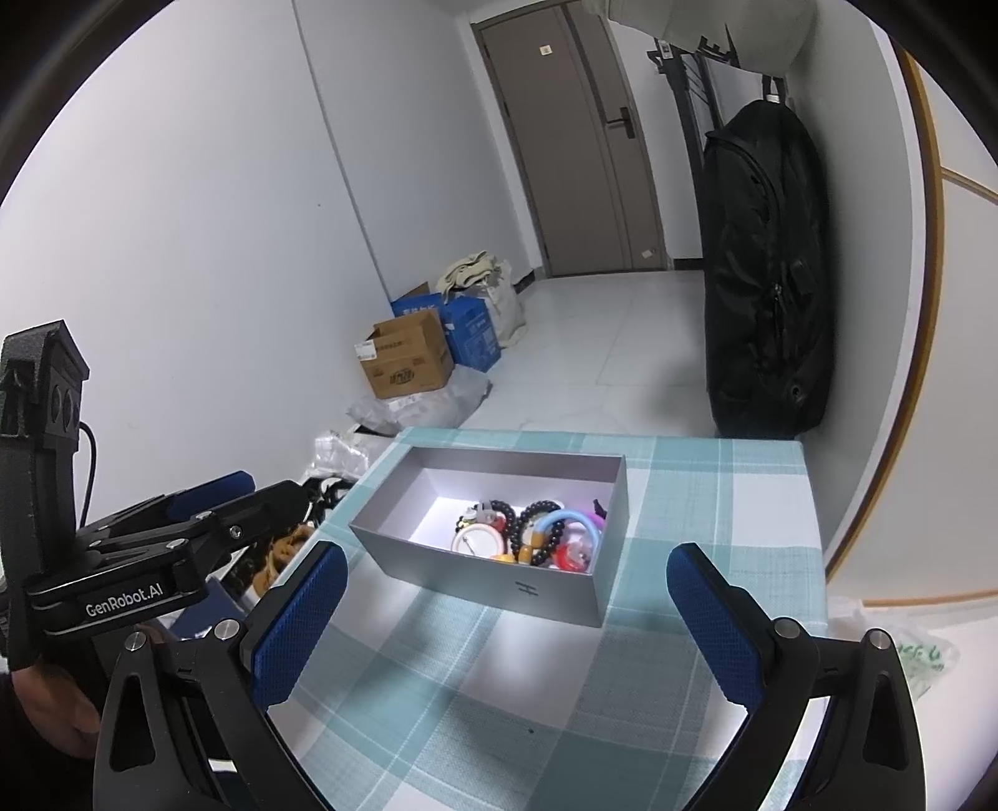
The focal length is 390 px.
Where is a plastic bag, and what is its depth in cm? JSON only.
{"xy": [445, 407], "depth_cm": 119.6}
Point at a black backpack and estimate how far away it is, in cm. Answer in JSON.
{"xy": [771, 327], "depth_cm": 34.2}
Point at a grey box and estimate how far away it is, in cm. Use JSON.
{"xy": [406, 522], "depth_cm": 32.0}
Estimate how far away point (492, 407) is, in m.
1.306
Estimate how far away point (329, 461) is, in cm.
110.9
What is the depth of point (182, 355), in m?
0.724
